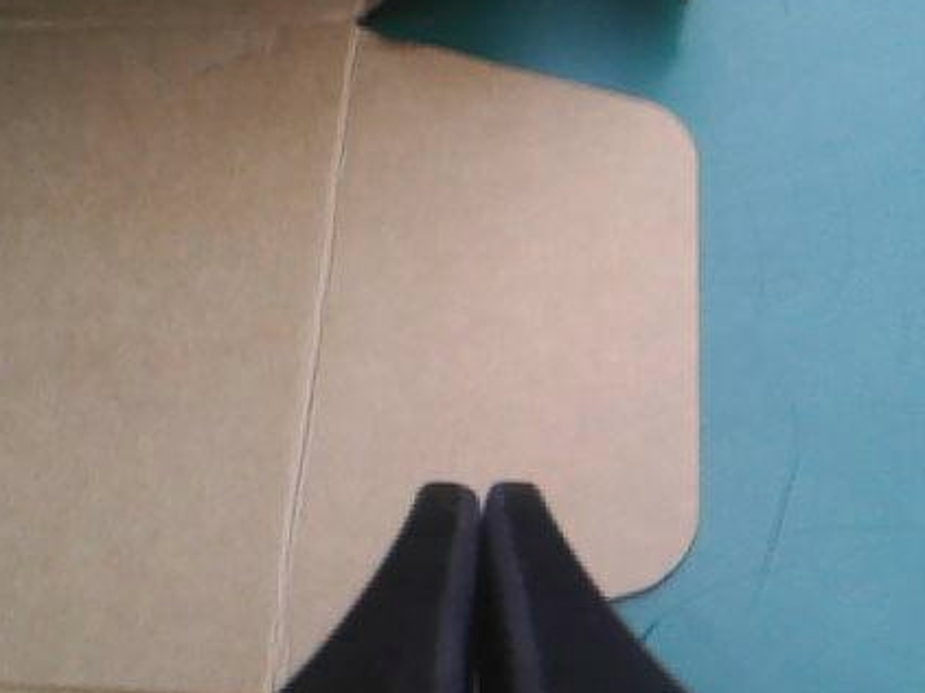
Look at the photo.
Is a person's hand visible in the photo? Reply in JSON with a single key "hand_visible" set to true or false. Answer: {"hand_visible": false}
With respect to the gripper, is the box at pixel <514, 305> located on the left or on the right? Answer: My answer: right.
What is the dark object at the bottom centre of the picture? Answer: It is a pair of black gripper fingers, pointing upward and nearly touching.
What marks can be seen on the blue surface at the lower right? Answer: Thin dark scratch-like lines
Robot self-check: advance 20 centimetres in gripper direction; still short of the box at pixel <514, 305>? Answer: Nope
